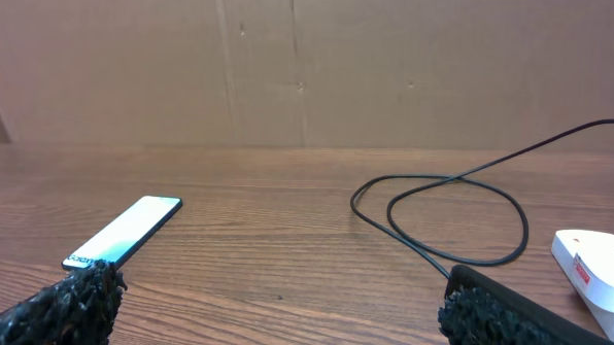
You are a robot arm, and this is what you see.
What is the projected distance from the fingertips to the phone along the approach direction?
Roughly 0.278 m ahead of the tips.
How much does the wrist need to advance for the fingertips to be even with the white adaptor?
It's 0.127 m.
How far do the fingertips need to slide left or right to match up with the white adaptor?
My estimate is 0.238 m right.
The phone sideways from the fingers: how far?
It's 0.215 m left.
